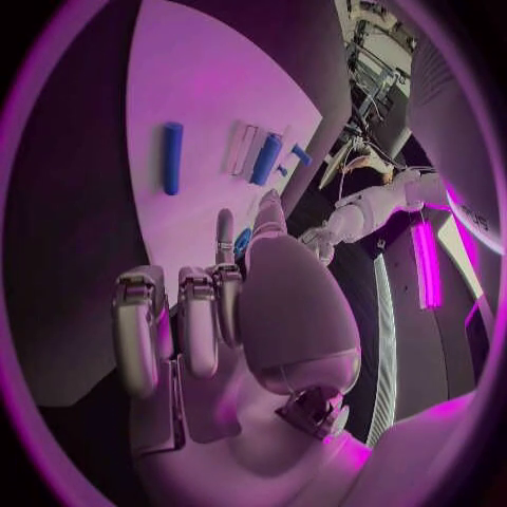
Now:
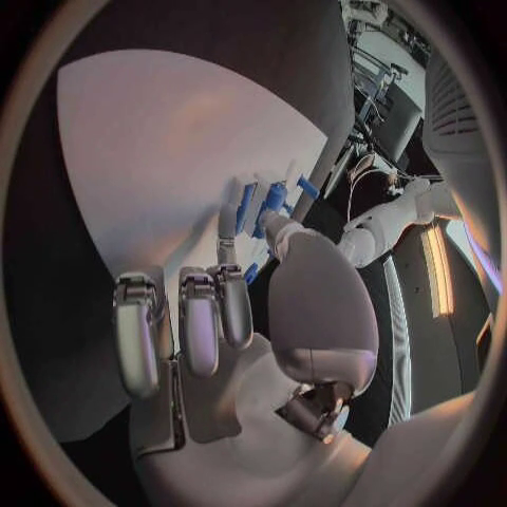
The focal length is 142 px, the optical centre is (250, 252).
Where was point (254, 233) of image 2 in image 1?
[252, 178]
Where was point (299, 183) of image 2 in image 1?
[294, 150]
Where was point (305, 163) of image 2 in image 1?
[301, 133]
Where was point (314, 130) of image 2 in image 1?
[310, 105]
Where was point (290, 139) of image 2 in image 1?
[287, 105]
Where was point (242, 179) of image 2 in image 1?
[244, 121]
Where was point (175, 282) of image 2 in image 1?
[178, 206]
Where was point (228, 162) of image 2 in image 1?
[236, 104]
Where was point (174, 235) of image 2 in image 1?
[186, 151]
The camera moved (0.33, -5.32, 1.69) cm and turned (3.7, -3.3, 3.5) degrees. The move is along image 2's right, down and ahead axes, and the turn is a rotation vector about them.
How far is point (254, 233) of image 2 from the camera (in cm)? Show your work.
In image 1: (252, 178)
Lens distortion: too large to triangulate
Estimated depth: about 18.2 cm
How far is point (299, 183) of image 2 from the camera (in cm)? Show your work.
In image 1: (294, 150)
Lens distortion: too large to triangulate
Estimated depth: about 24.5 cm
